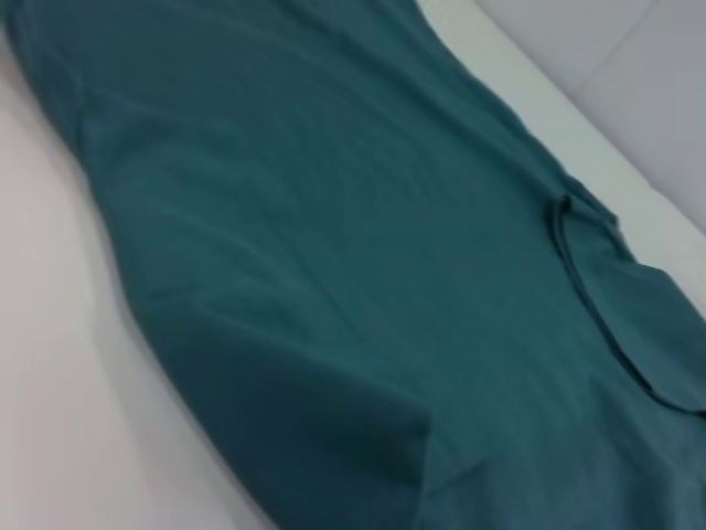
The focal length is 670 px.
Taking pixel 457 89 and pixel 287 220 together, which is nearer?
pixel 287 220

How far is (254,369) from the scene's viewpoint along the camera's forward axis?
224mm

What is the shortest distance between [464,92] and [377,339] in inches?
17.80

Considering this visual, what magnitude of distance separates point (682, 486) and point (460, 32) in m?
0.71

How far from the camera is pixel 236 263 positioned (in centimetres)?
26.4

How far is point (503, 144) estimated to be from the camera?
611 mm

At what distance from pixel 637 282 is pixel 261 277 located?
13.76 inches

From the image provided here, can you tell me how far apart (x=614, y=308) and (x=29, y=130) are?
0.38 m

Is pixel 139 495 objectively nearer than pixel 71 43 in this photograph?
Yes

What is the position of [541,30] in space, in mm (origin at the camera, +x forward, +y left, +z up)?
(1086, -312, 383)

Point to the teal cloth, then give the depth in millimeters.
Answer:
(331, 277), 300 millimeters

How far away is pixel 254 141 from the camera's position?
0.35 metres

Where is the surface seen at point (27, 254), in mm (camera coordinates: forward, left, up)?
(214, 100, 5)

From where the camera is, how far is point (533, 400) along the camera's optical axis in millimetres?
326

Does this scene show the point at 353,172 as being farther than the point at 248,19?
No

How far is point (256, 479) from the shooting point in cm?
21.6

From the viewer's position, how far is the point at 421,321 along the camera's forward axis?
1.040 ft

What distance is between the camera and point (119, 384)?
0.664 feet
